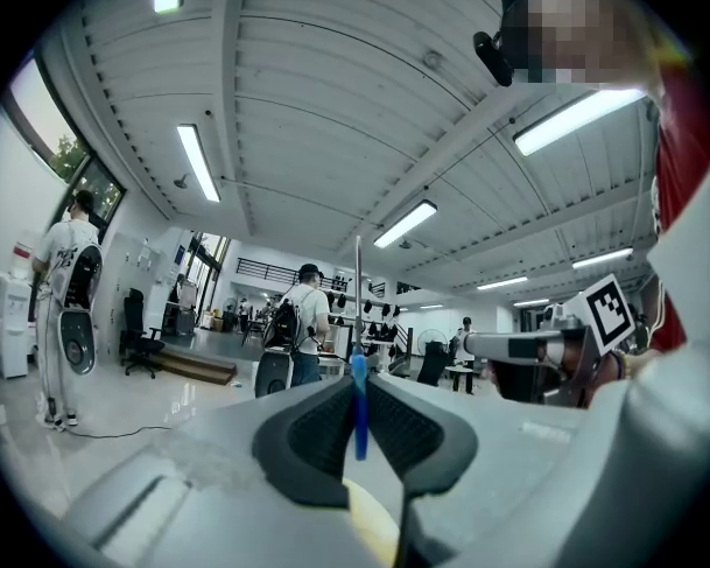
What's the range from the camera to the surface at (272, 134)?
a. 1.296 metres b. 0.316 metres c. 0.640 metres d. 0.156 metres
a
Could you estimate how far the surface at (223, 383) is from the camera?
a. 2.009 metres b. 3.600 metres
a
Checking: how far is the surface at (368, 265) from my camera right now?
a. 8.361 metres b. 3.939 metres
b
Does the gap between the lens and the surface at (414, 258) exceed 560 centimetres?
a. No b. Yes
a
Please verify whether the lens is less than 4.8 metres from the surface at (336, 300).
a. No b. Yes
b
